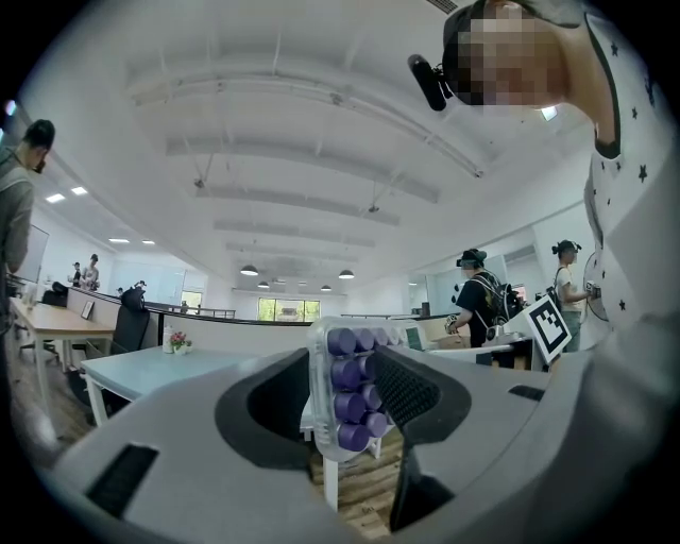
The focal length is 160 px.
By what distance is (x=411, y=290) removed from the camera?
18.510 feet

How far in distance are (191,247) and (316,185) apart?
3680 millimetres

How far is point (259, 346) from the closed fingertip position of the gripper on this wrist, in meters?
1.313

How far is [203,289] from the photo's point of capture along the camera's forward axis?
4661mm

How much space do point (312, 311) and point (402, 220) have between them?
4.683 m

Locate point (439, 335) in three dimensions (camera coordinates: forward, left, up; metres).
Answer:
(1.694, -1.216, -0.811)

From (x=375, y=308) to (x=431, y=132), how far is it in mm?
5328

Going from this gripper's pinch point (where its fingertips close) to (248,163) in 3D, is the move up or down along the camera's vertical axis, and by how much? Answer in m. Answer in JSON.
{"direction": "up", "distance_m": 2.185}

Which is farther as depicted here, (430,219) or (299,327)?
(430,219)

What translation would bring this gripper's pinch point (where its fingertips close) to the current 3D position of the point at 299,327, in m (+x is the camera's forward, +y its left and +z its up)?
(1.147, 0.347, -0.432)

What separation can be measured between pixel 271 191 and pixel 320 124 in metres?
2.155

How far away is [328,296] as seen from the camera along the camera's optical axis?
21.500 ft

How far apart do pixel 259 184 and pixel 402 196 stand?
3451 mm

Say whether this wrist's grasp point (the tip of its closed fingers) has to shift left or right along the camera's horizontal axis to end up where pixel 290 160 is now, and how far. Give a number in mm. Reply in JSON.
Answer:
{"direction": "left", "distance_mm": 856}

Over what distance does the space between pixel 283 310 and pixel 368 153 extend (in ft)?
18.956

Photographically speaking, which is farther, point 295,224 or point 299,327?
point 295,224

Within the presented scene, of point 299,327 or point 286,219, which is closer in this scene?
point 299,327

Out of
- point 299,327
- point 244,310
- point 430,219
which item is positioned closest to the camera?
point 299,327

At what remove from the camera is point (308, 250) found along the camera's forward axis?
6437 millimetres

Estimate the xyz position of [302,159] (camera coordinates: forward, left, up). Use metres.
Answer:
(2.432, 0.657, 1.909)

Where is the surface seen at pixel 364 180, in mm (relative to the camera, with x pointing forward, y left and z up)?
(3277, -556, 1994)

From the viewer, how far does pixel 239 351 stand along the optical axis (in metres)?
1.047

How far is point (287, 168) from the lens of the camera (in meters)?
2.894

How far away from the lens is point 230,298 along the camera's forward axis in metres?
5.909

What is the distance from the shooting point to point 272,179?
3.159 m

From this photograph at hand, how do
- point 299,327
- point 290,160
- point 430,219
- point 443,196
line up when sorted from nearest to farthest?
point 299,327 < point 290,160 < point 443,196 < point 430,219

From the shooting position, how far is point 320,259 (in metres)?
6.809
